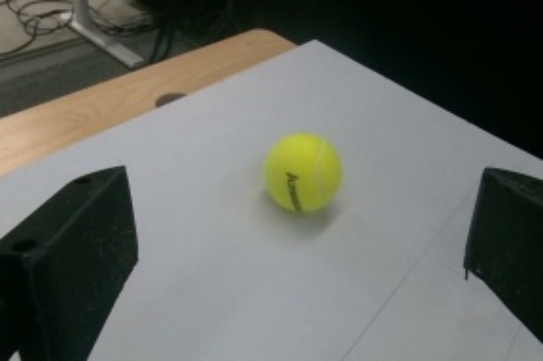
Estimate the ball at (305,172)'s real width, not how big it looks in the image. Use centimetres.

I'd put it at 6 cm.

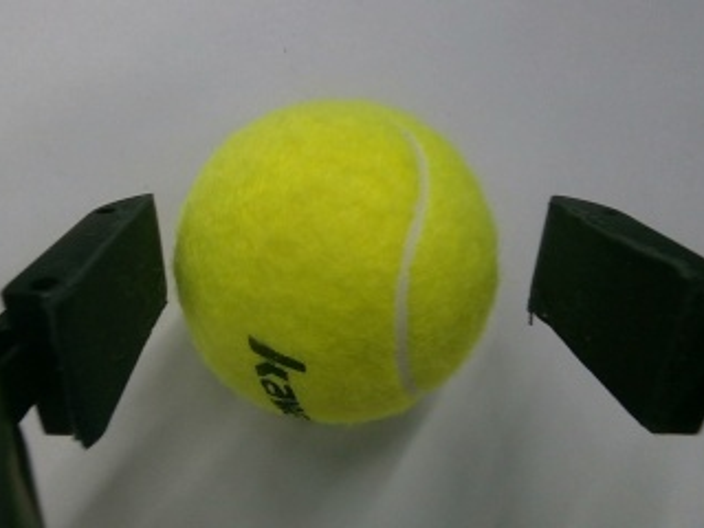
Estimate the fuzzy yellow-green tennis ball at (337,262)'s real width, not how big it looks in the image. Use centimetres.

I'd put it at 5 cm.

